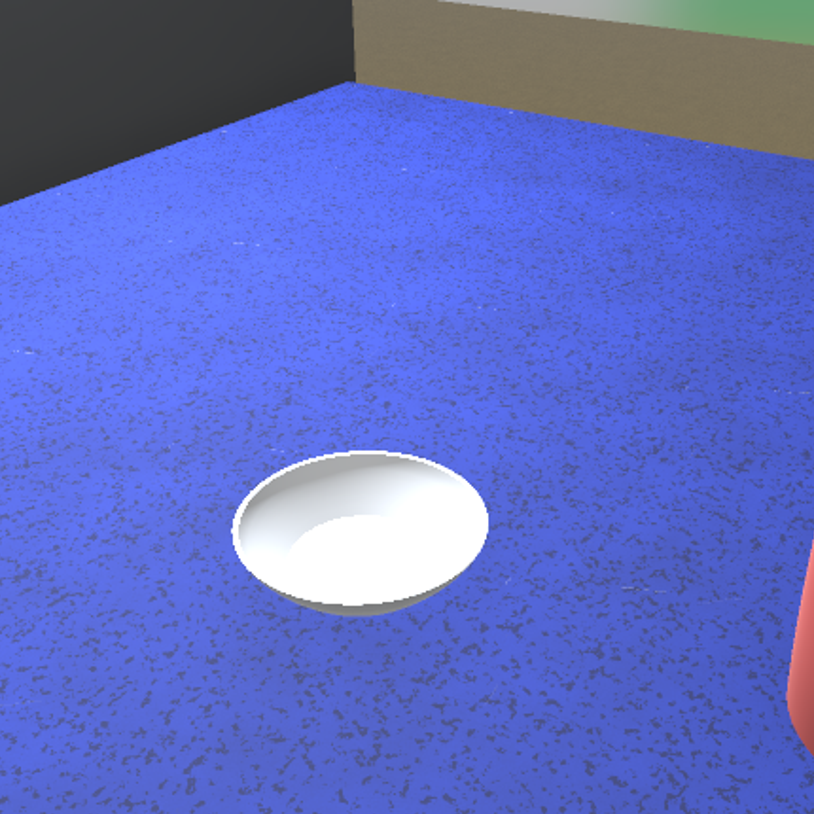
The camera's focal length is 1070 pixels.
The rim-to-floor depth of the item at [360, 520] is 1.9 centimeters.
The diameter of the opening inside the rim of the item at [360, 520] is 8.8 centimeters.
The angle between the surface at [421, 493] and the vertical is 41 deg.
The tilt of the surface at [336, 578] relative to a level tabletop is 0 deg.
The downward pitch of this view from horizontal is 31 deg.
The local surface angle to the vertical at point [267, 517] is 40 deg.
